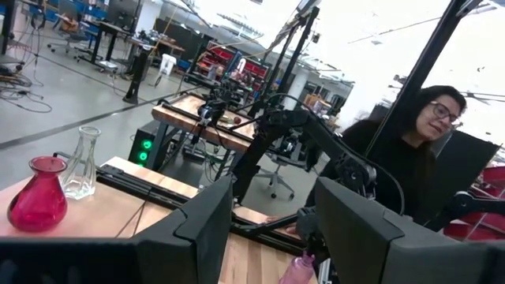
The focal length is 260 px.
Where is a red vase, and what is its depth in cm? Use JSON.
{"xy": [37, 207], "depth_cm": 35.9}
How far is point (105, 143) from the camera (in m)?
2.659
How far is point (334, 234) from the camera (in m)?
0.088
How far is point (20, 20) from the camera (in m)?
4.081
